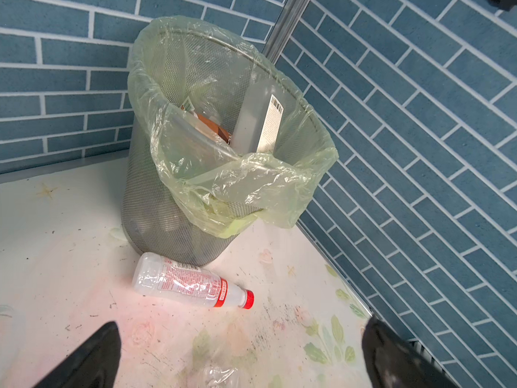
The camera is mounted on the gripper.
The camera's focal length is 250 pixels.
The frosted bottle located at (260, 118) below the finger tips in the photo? No.
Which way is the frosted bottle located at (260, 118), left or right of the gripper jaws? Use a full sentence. The lateral correction needed for the frosted bottle located at (260, 118) is to the right.
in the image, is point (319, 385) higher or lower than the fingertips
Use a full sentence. Point (319, 385) is lower in the image.
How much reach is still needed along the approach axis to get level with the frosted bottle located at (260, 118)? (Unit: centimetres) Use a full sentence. The fingertips would come level with the frosted bottle located at (260, 118) after a forward move of 29.5 centimetres.
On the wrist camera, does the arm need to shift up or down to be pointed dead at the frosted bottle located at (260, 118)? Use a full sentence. As shown by the wrist cam, the gripper reaches the frosted bottle located at (260, 118) in aim by moving up.
